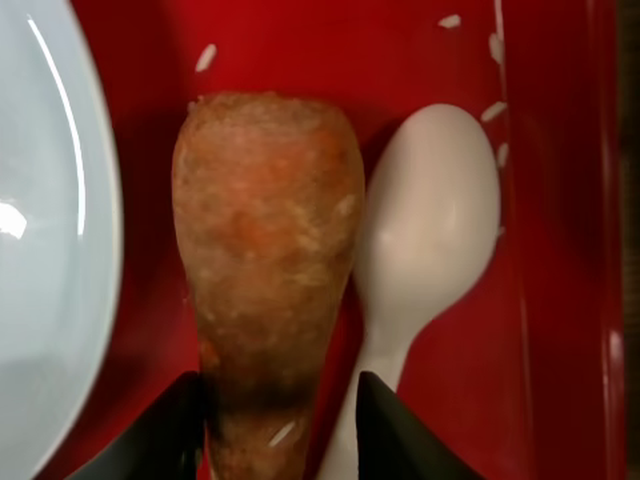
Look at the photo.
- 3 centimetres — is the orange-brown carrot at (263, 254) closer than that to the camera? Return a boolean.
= False
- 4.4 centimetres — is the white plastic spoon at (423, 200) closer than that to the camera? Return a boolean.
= False
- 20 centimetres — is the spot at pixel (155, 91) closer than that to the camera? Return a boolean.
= True
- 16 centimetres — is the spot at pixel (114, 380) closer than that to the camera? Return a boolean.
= True
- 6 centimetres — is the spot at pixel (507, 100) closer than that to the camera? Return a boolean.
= False
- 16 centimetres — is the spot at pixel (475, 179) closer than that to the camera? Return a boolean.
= True
